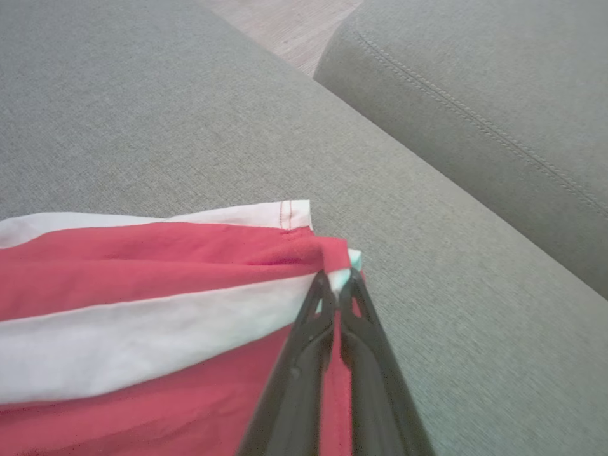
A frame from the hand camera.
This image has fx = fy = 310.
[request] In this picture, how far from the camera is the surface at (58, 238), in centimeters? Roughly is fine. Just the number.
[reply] 18
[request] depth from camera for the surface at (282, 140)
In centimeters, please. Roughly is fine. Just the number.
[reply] 25
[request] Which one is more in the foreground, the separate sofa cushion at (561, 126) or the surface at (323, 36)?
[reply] separate sofa cushion at (561, 126)
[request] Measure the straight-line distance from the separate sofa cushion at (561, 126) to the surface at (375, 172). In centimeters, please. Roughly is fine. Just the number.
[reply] 24
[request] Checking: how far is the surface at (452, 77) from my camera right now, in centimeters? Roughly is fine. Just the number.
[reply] 35
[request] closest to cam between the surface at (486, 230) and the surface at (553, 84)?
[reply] surface at (486, 230)
